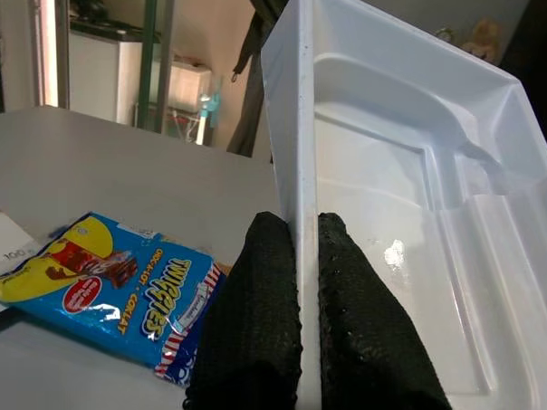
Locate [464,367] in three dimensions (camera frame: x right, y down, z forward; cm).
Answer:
(6.4, 5.5, 12.5)

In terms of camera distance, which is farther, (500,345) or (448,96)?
(448,96)

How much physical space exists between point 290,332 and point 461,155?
14.2 cm

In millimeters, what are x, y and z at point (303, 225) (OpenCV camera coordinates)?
(6, 4, 76)

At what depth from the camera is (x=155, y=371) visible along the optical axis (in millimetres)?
223

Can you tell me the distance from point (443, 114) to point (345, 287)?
0.13 meters

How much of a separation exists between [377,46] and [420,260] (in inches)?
3.21

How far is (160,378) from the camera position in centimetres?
22.4

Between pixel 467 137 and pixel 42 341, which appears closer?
pixel 467 137

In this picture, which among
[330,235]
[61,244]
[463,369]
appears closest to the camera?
[330,235]

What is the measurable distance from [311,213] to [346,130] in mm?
83

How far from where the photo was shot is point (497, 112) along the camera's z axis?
6.47 inches

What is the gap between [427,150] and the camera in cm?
16.7

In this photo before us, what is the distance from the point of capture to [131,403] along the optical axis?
0.21 m

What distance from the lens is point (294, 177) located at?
3.39 inches

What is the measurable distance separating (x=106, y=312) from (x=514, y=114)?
242mm

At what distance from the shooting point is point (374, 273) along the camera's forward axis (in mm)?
69

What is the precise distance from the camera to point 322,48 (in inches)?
5.30

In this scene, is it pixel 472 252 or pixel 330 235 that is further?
pixel 472 252

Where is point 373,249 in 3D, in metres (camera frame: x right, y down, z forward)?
(0.035, 0.016, 0.132)

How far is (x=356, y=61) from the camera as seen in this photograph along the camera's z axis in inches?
5.44

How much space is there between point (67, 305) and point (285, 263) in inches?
8.07

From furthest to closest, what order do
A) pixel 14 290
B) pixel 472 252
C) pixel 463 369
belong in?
pixel 14 290, pixel 472 252, pixel 463 369
